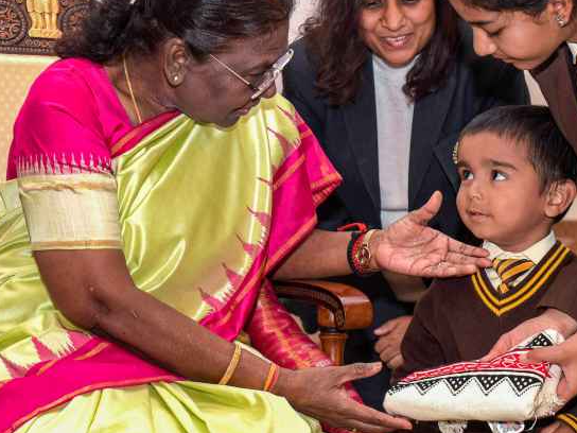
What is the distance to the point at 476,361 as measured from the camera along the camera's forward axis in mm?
2186

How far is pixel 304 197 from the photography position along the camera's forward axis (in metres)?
2.65

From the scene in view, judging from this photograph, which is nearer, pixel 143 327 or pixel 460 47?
pixel 143 327

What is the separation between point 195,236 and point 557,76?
2.53 feet

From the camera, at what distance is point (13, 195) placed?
2478 millimetres

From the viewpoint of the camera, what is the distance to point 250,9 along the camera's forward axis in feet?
7.31

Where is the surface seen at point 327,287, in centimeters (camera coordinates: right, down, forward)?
(8, 15, 266)

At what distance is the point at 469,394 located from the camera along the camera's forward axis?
208 centimetres

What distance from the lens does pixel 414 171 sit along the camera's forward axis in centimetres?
311

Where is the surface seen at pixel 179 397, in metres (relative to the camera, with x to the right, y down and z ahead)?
(-0.20, 0.33, 2.22)

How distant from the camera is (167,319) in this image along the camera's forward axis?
222cm

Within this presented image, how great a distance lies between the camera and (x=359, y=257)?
2640 millimetres

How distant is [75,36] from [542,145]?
0.96 m

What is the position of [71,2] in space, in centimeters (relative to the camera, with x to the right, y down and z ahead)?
(-55, -55, 313)

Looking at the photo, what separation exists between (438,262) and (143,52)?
2.39 feet

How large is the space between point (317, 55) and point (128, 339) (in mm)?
1254

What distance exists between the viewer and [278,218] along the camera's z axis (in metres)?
2.62

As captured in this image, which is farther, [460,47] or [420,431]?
[460,47]

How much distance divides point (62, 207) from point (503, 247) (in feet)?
2.96

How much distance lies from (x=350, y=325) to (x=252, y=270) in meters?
0.27

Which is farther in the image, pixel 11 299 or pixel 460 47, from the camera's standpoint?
pixel 460 47
